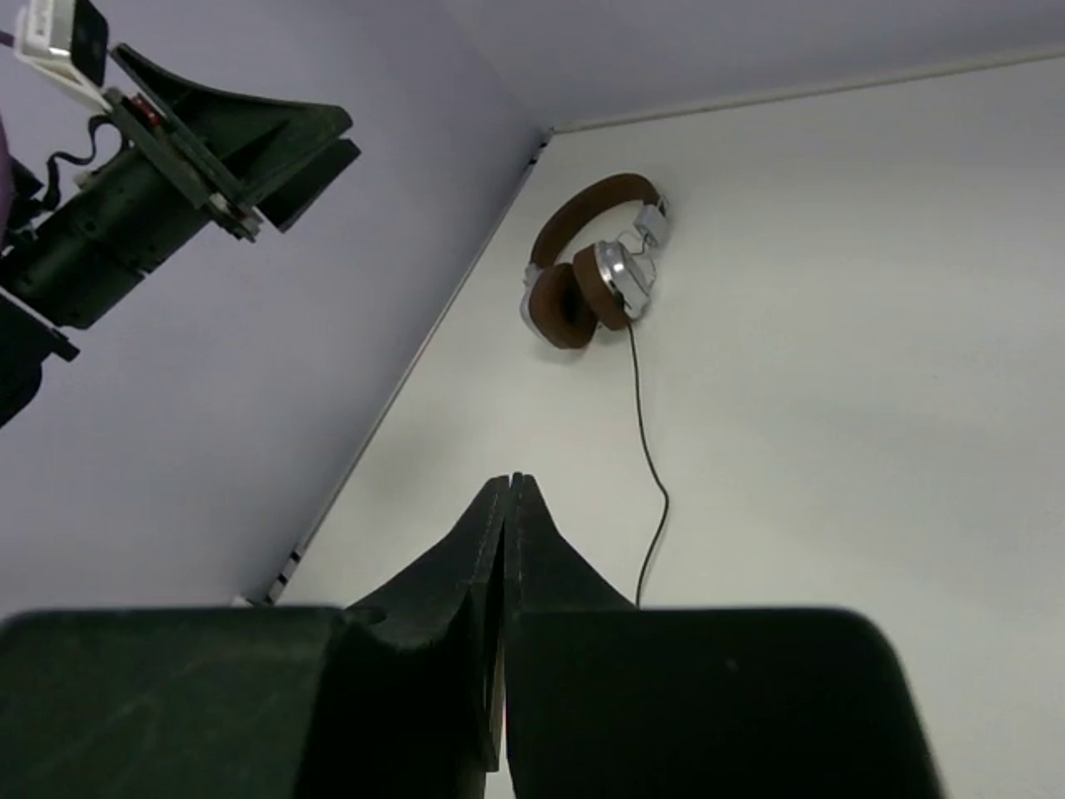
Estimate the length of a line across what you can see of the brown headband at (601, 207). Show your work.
Physical span ≈ 13.8 cm
Opposite edges: (533, 247), (647, 181)
Apparent span = √((647 − 533)² + (247 − 181)²) = 132 px
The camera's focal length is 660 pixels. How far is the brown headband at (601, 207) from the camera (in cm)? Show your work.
Depth = focal length × physical span / apparent span = 660 × 13.8 / 132 = 69.0 cm
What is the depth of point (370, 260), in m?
0.807
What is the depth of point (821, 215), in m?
0.534
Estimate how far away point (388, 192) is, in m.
0.801
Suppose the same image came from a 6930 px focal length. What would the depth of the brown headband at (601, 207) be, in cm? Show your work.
Depth = focal length × physical span / apparent span = 6930 × 13.8 / 132 = 724.5 cm
